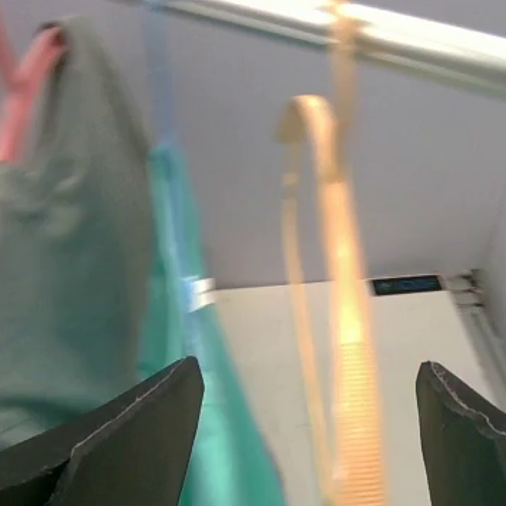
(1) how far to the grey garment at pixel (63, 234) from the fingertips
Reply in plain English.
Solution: Distance from the fingertips to the grey garment at pixel (63, 234): 305 mm.
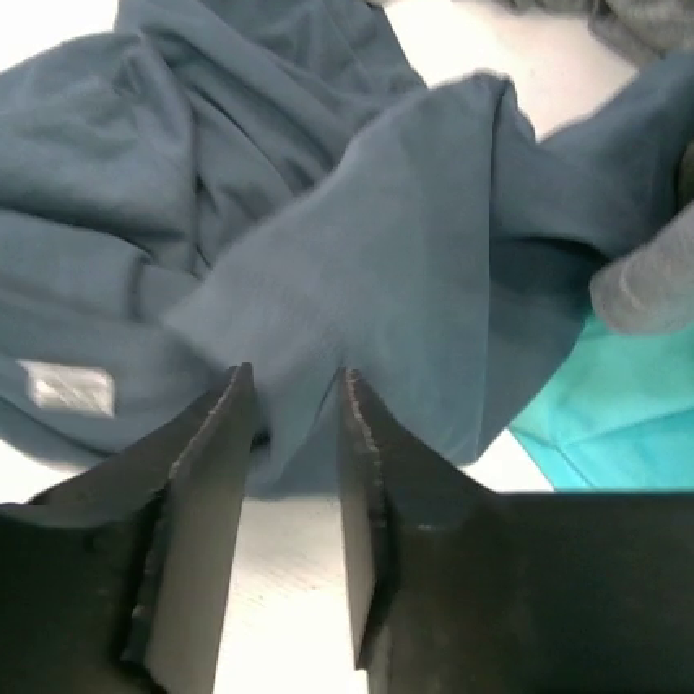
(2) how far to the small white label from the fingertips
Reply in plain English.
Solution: Distance from the fingertips to the small white label: 104 mm.
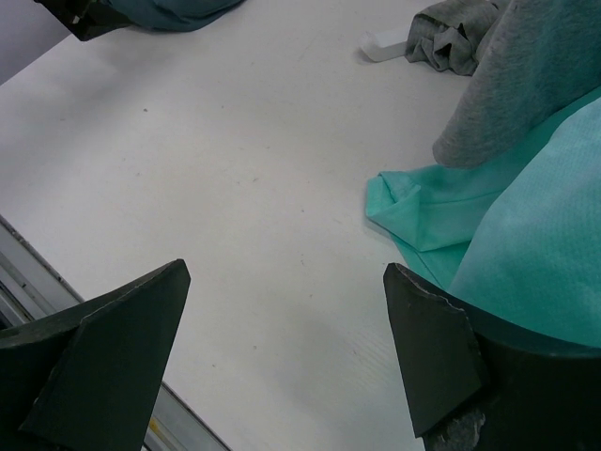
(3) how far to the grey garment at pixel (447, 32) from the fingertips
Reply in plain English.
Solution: Distance from the fingertips to the grey garment at pixel (447, 32): 396 mm.
